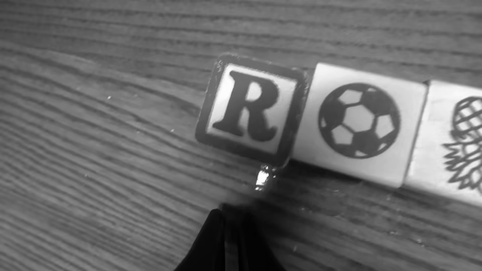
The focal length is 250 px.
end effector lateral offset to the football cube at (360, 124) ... right by 3.4 cm
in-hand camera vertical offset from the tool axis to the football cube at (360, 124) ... up by 4.5 cm
